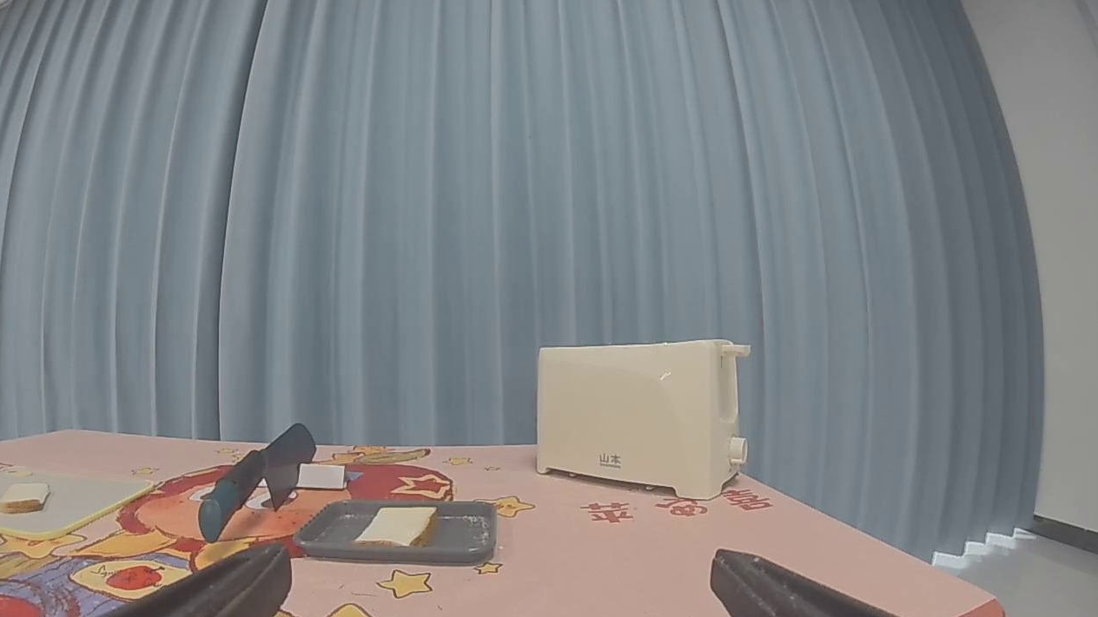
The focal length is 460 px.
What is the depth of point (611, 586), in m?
0.270
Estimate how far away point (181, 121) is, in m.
1.237
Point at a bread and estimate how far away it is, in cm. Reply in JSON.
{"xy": [403, 525], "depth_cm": 34.8}
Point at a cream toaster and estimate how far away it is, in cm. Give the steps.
Pixel: (646, 414)
Opposite edges: (642, 484), (643, 345)
Size in pixels = √((643 − 642)² + (484 − 345)²) = 139 px
Physical size ≈ 14.8 cm
Depth = focal length × physical size ÷ size in pixels = 460 × 14.8 ÷ 139 = 49.0 cm
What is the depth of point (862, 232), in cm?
123.5
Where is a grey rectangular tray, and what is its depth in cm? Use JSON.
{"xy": [466, 525], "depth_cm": 37.3}
